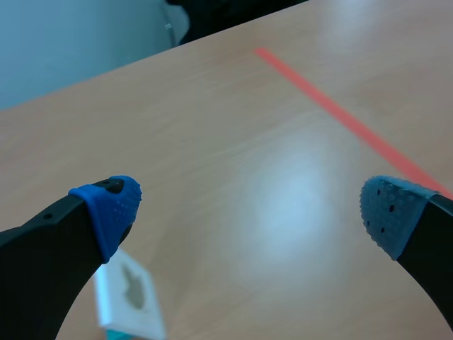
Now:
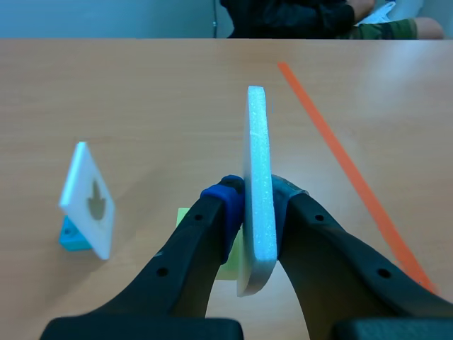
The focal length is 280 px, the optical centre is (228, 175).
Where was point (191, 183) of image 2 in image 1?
[218, 218]
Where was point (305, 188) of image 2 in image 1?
[337, 179]
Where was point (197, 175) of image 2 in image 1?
[221, 207]
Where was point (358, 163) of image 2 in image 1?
[380, 132]
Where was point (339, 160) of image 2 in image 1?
[359, 135]
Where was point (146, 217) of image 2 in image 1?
[187, 275]
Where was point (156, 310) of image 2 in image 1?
on the gripper
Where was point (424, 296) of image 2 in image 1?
on the gripper
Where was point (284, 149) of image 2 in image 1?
[298, 144]
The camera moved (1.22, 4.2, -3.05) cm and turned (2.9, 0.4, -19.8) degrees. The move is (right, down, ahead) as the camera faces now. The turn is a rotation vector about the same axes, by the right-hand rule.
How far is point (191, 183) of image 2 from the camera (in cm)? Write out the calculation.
In image 1: (218, 218)
Lens distortion: small
With the camera's turn undone = (218, 218) rotated by (-2.9, -0.4, 19.8) degrees = (199, 226)
Shift in y = 226 - 183 = 43 px
Pixels from centre = 226 - 175 = 51 px
Depth = (focal length × move down - pixels from centre × move ahead) / shift = (280 × 4.2 - 51 × (-3.05)) / 43 = (1176 - (-155.55)) / 43 = 1331.55 / 43 = 31.0 cm
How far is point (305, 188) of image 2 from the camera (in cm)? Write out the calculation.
In image 1: (337, 179)
Lens distortion: small
With the camera's turn undone = (337, 179) rotated by (-2.9, -0.4, 19.8) degrees = (325, 229)
Shift in y = 229 - 188 = 41 px
Pixels from centre = 229 - 175 = 54 px
Depth = (focal length × move down - pixels from centre × move ahead) / shift = (280 × 4.2 - 54 × (-3.05)) / 41 = (1176 - (-164.7)) / 41 = 1340.7 / 41 = 32.7 cm
